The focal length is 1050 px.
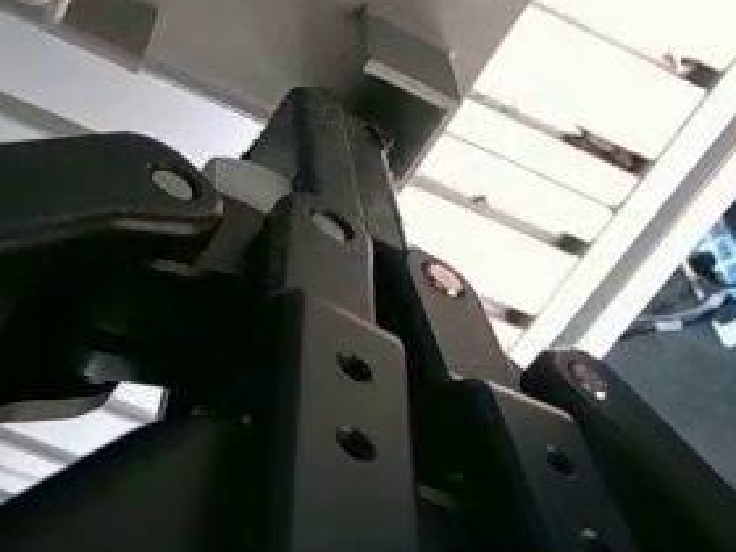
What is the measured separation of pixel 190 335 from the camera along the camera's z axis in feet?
0.38

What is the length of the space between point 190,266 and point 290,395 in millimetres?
29

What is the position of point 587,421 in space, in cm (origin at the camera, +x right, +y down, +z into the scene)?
(2.4, 1.6, 12.1)

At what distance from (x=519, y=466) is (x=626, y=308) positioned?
13.64 inches

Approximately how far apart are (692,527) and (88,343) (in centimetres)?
6.5

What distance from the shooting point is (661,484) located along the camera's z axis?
0.376 ft

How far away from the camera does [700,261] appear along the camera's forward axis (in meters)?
1.42

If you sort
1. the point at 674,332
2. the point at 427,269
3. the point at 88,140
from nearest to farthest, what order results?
1. the point at 88,140
2. the point at 427,269
3. the point at 674,332

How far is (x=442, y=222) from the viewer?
1.322ft

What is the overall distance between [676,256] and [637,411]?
12.00 inches

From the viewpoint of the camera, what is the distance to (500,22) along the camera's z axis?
1.145 ft

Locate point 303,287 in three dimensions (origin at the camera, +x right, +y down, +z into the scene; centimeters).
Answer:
(-0.7, 0.1, 10.6)

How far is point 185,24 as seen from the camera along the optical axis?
34.2 cm

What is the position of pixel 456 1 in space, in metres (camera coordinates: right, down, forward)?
(0.029, -0.090, 0.343)

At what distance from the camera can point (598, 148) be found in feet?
1.29

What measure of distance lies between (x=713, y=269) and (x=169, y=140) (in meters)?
1.18

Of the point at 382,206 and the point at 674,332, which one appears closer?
the point at 382,206

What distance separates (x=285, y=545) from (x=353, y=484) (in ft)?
0.04

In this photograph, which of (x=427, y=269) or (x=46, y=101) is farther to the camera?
(x=46, y=101)

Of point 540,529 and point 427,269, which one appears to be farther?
point 427,269

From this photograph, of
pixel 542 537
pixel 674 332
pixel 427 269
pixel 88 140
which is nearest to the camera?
pixel 542 537

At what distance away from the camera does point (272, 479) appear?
0.265ft

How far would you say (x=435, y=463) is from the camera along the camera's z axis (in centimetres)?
11.0
